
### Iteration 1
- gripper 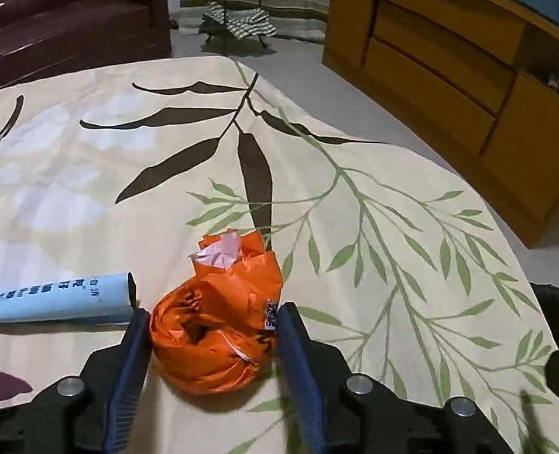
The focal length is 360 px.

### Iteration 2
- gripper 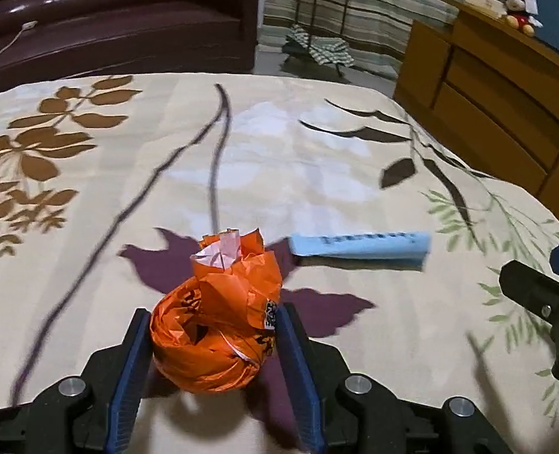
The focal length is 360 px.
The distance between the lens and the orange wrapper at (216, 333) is 4.1 inches.
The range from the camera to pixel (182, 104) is 13.3 inches.
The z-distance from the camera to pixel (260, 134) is 12.2 inches.
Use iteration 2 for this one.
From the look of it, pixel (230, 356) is 3.9 inches from the camera.

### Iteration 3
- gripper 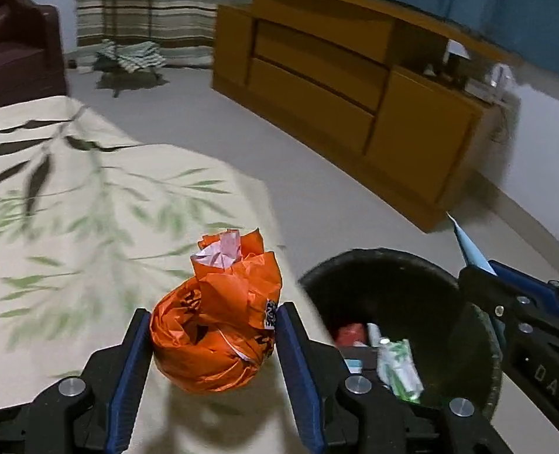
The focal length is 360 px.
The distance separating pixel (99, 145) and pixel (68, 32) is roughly 87.9 inches.
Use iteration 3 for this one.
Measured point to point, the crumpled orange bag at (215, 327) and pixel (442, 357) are 14.2 inches apart.

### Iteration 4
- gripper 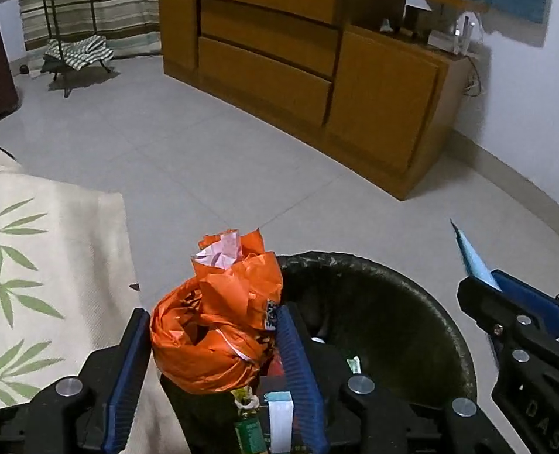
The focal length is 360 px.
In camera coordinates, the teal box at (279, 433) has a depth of 11.2 inches.
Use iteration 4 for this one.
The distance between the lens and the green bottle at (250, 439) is 10.8 inches.

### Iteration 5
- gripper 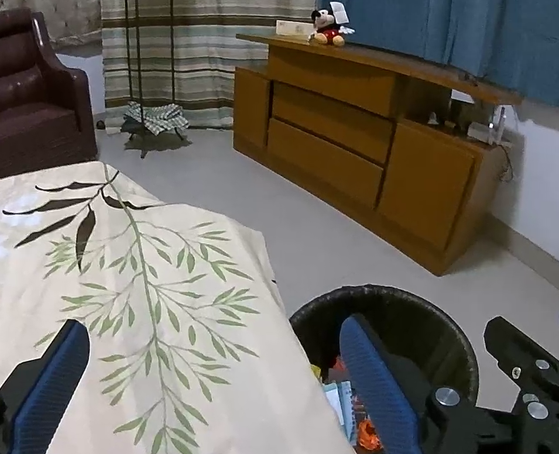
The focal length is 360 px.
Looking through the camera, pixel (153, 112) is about 77.0 inches away.
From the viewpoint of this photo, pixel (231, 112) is 90.8 inches away.
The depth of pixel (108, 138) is 83.8 inches.
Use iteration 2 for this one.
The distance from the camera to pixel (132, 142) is 10.2 inches.
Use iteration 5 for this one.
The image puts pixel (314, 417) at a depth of 7.9 inches.
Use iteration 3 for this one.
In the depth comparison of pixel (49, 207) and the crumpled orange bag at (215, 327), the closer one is the crumpled orange bag at (215, 327).
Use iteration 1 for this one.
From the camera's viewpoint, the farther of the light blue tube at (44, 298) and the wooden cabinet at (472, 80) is the wooden cabinet.
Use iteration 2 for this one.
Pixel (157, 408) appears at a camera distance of 5.1 inches.
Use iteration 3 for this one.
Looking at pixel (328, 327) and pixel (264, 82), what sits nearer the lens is pixel (328, 327).
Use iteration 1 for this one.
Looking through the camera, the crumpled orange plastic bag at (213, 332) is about 4.1 inches away.
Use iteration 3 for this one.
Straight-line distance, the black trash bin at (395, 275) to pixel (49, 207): 14.2 inches.
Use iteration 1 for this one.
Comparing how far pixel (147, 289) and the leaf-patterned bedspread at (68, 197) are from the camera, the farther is the leaf-patterned bedspread at (68, 197).
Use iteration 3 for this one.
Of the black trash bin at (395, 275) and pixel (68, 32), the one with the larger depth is pixel (68, 32).
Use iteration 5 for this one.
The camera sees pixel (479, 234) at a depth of 61.3 inches.
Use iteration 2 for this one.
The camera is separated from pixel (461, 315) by 7.6 inches.
